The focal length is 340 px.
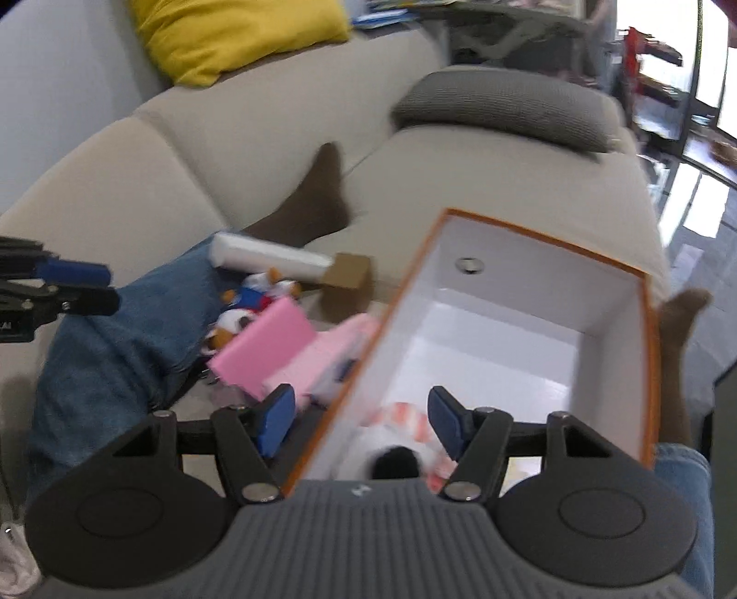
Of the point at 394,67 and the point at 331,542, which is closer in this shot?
the point at 331,542

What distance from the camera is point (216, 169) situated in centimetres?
45.3

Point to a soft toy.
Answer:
(396, 443)

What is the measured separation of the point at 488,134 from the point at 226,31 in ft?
1.860

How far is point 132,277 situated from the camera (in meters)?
0.378

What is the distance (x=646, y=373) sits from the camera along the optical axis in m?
0.187

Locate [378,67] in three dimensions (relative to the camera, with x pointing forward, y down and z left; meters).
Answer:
(0.683, -0.597, -0.043)

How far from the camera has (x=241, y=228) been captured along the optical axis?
1.619 ft

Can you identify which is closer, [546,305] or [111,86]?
[546,305]

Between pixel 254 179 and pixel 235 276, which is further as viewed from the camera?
pixel 254 179

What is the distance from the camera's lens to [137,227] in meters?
0.379

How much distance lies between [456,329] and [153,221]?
1.342ft

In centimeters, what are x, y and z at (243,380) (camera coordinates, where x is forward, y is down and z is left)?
(30.2, 6.1, 10.8)

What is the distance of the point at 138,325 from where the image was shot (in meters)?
0.295

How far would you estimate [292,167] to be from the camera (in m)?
0.543

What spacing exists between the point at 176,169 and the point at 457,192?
0.431 metres

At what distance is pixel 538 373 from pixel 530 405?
0.037 meters

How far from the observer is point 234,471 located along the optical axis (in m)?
0.062
